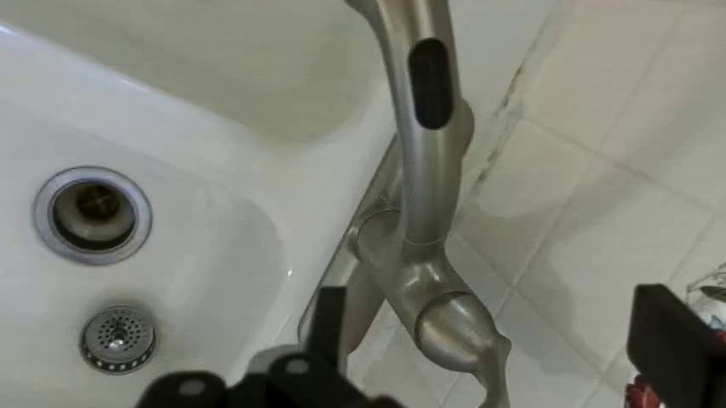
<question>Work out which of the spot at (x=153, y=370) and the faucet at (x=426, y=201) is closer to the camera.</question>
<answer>The faucet at (x=426, y=201).</answer>
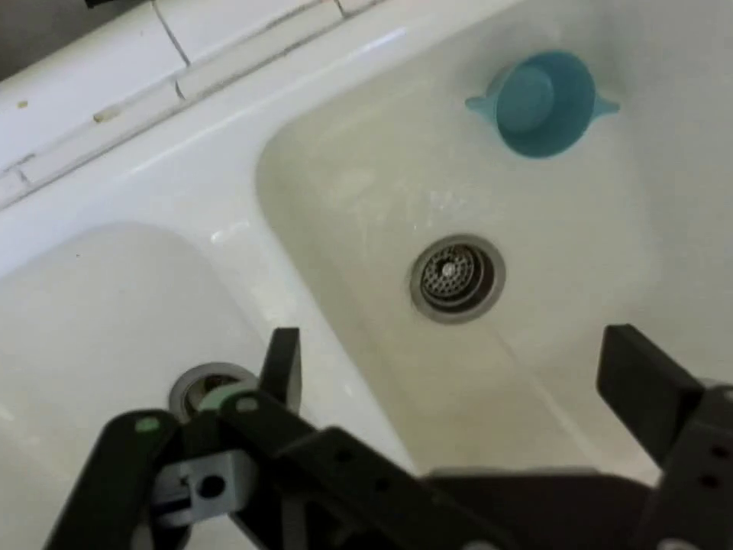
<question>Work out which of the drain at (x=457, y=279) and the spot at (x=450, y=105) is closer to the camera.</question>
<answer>The spot at (x=450, y=105).</answer>
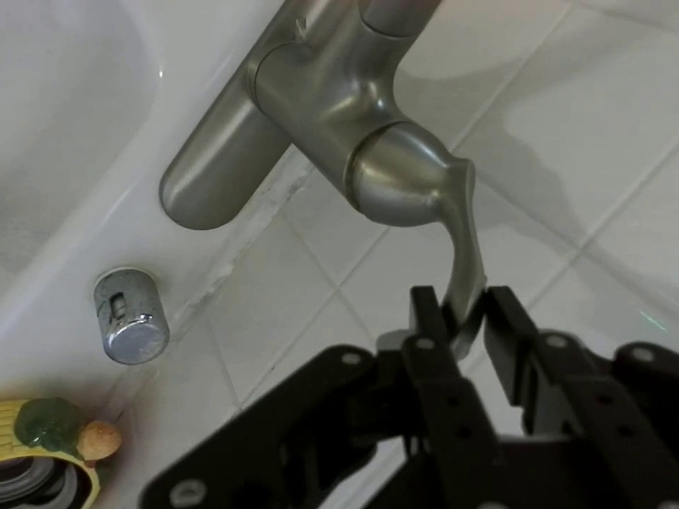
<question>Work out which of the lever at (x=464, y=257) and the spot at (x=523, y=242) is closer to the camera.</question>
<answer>The lever at (x=464, y=257).</answer>
